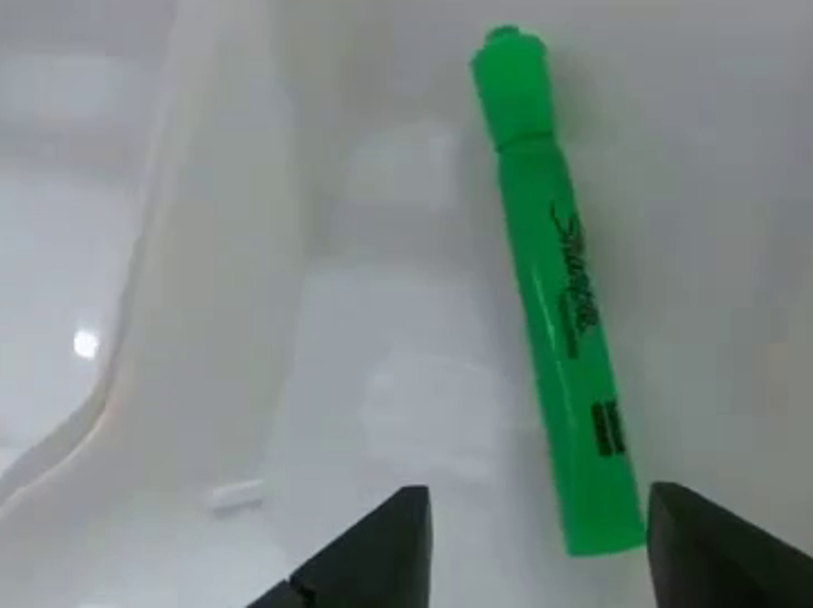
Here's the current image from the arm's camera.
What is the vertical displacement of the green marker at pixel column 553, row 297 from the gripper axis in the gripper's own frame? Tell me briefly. 17 millimeters up in the wrist view.
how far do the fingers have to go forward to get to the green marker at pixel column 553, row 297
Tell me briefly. Roughly 68 millimeters.
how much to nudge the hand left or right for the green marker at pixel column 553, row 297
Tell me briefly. Best guess: 6 millimeters to the right.
